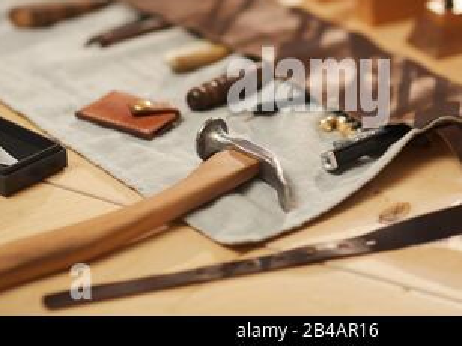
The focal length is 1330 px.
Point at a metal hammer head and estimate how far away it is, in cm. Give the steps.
Location: (265, 158)
Endpoints: (202, 127), (294, 200)
Span in pixels = √((294 − 202)² + (200 − 127)²) = 117 px
Physical span ≈ 9.2 cm
Depth = focal length × physical span / span in pixels = 1330 × 9.2 / 117 = 104.6 cm
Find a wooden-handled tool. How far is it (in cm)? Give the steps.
Location: (54, 11)
Endpoints: (11, 18), (110, 0)
Span in pixels = √((110 − 11)² + (18 − 0)²) = 101 px
Physical span ≈ 9.9 cm
Depth = focal length × physical span / span in pixels = 1330 × 9.9 / 101 = 130.4 cm
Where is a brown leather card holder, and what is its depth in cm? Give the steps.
Location: (128, 119)
Endpoints: (79, 110), (178, 121)
Span in pixels = √((178 − 79)² + (121 − 110)²) = 100 px
Physical span ≈ 8.4 cm
Depth = focal length × physical span / span in pixels = 1330 × 8.4 / 100 = 111.7 cm
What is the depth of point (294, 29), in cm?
127.5
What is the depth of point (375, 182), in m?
1.056
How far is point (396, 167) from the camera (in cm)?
107.7
